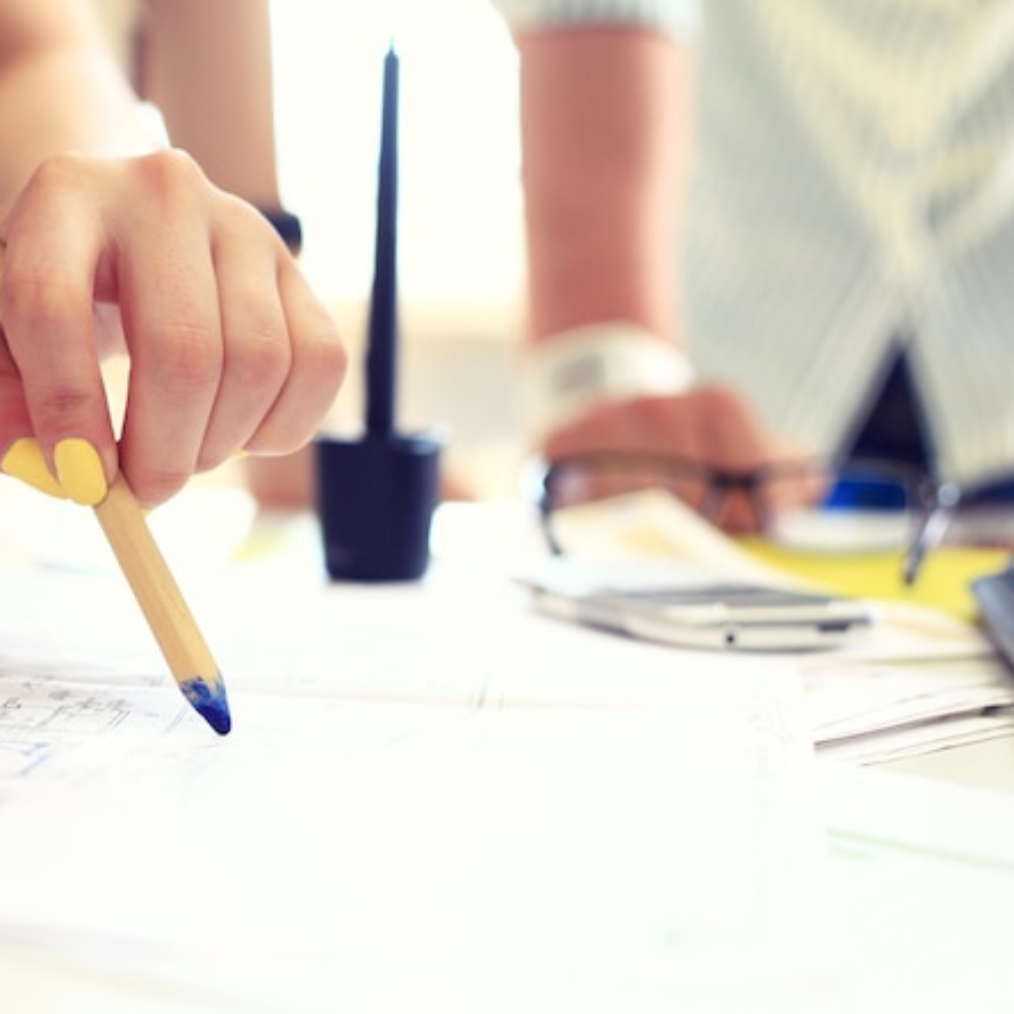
the eyeglasses maximum length: 167 mm
distance camera to the smartphone: 477 mm
nearer item, the yellow pencil located at (142, 568) vs the eyeglasses: the yellow pencil
the black pen holder cup_width: 46 mm
the black pen holder cup observed depth: 589 mm
